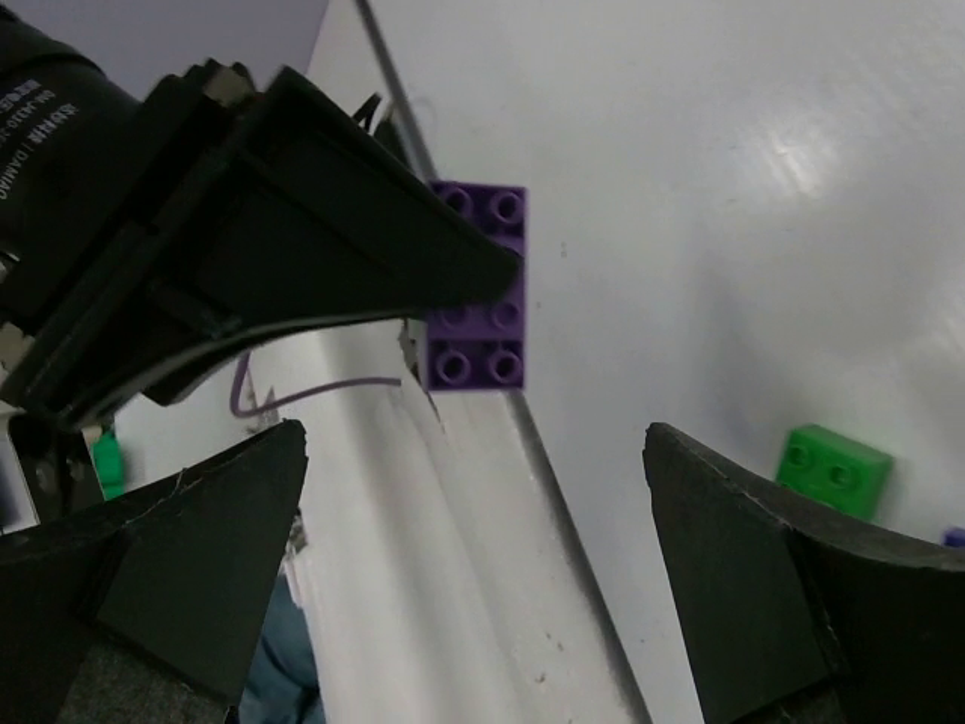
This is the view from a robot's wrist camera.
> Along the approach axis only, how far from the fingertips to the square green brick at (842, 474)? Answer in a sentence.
The approach depth from the fingertips to the square green brick at (842, 474) is about 0.025 m.
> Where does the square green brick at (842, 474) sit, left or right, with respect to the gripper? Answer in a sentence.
In this image, the square green brick at (842, 474) sits on the gripper's right.
